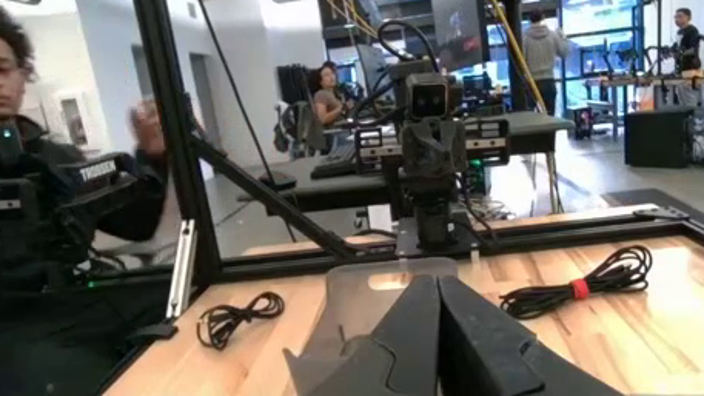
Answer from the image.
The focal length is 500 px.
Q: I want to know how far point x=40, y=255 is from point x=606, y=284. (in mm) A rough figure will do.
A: 822
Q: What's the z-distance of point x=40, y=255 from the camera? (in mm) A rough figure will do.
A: 818
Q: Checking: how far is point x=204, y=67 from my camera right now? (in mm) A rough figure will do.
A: 4449
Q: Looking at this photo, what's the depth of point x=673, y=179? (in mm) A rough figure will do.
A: 3792
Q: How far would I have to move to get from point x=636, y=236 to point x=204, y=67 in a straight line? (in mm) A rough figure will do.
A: 4277
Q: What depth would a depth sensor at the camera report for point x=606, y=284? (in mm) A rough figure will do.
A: 549
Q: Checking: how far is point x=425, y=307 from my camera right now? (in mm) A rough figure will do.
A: 85
